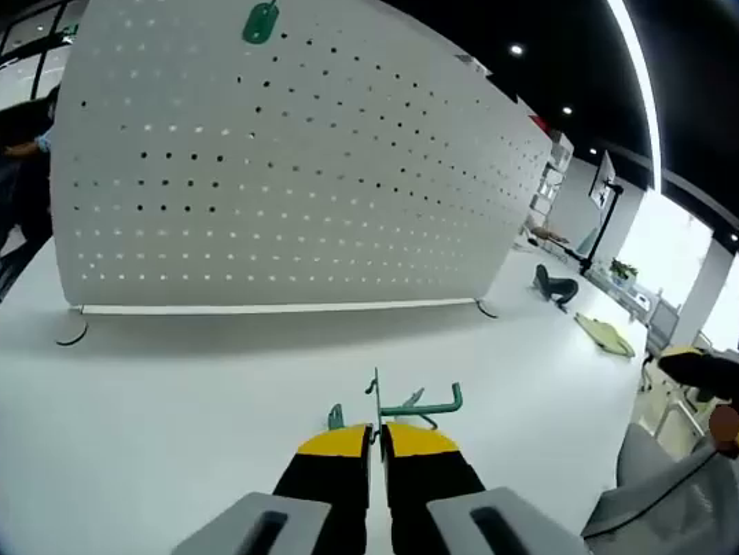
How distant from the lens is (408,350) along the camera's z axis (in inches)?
14.60

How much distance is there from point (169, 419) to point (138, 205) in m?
0.197

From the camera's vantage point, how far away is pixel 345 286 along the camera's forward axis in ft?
1.281

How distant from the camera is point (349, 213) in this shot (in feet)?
1.091

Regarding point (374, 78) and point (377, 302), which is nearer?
point (374, 78)

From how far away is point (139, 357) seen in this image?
0.211 metres

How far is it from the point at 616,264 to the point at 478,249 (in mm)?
3912

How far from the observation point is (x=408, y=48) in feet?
0.797

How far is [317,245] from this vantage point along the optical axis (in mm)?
335

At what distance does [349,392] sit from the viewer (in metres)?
0.279

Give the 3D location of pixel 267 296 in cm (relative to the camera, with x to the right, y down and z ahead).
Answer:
(-12.4, 2.2, 33.8)

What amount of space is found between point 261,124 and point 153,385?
26.0 cm

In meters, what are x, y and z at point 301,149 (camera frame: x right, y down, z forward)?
(-0.067, -0.128, 0.263)

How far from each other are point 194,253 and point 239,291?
7.4 cm

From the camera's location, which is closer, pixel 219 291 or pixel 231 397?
pixel 231 397

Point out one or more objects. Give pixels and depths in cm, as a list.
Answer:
- white table (144, 419): 16.4 cm

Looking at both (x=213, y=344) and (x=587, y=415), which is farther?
(x=587, y=415)

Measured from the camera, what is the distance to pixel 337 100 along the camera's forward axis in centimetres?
25.0
